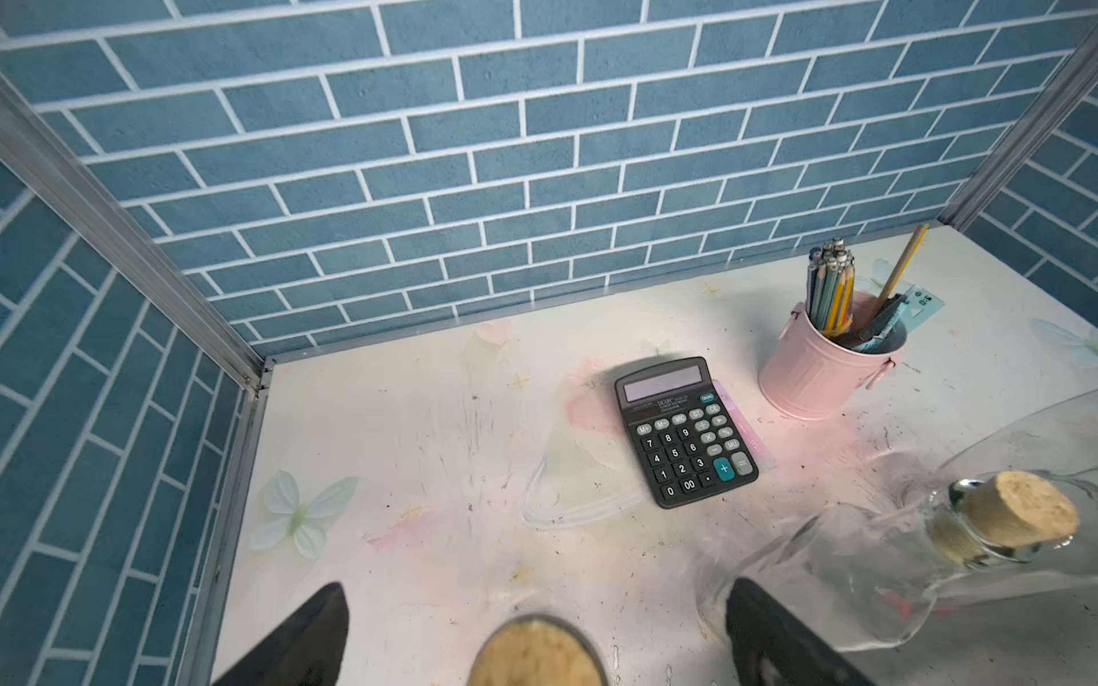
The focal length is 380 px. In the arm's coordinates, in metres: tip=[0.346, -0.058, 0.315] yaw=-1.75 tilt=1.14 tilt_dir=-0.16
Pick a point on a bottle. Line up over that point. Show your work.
Bottle: pixel (859, 573)
Going straight down, the gripper lands at: (546, 662)
Gap right in the picture ≈ 0.152 m
Gap up in the picture ≈ 0.023 m
Picture right, in the arm's axes = (cos(yaw), sin(yaw)) = (cos(-1.75), sin(-1.75)) = (-0.178, -0.984)
Picture up, in the arm's axes = (-sin(yaw), cos(yaw)) = (0.984, -0.178)
Move = gap right · picture right + gap up · picture up = 0.152 · (-0.178, -0.984) + 0.023 · (0.984, -0.178) = (-0.004, -0.154) m
Target = tip + move = (0.346, -0.058) + (-0.004, -0.154) = (0.342, -0.212) m
Distance to move = √((-0.004)² + (-0.154)²) = 0.154 m
Lined up to begin with (within 0.02 m)? 0.154 ≥ 0.02, so no
